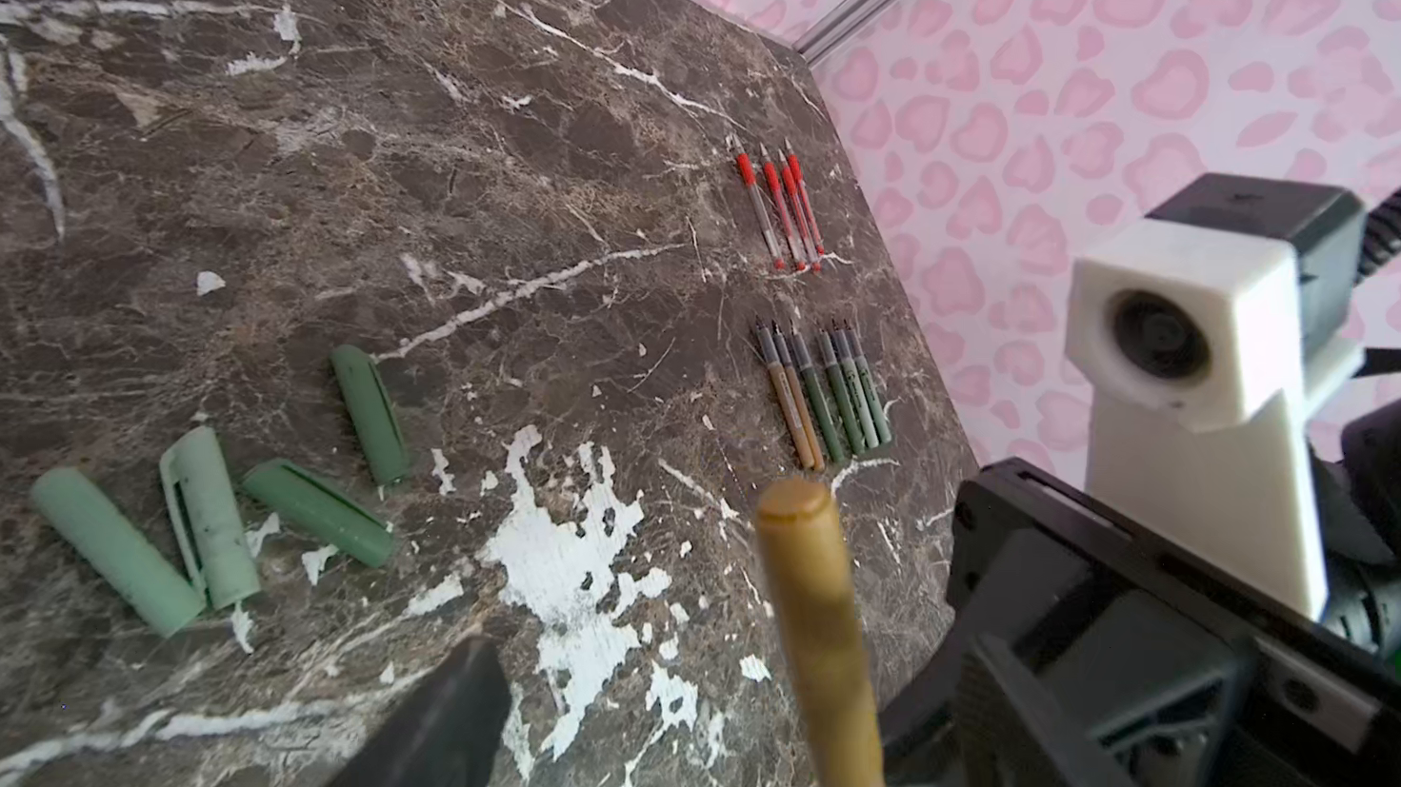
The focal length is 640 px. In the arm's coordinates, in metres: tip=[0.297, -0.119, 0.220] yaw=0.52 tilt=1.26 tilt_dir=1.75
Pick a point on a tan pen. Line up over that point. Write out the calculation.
Tan pen: at (770, 352)
Going straight down, the gripper lands at: (247, 763)
Error right in the image: about 0.278 m
Error up in the image: about 0.275 m
Image right, in the arm's axes = (cos(yaw), sin(yaw)) = (cos(0.52), sin(0.52)) = (0.868, 0.497)
Image up, in the arm's axes = (-sin(yaw), cos(yaw)) = (-0.497, 0.868)
Move = error right * image right + error up * image up = 0.278 * (0.868, 0.497) + 0.275 * (-0.497, 0.868) = (0.105, 0.377) m
New position = tip + move = (0.297, -0.119) + (0.105, 0.377) = (0.402, 0.258) m
Distance to move = sqrt(0.105^2 + 0.377^2) = 0.391 m
Lined up already (within 0.02 m)? 0.391 >= 0.02, so no
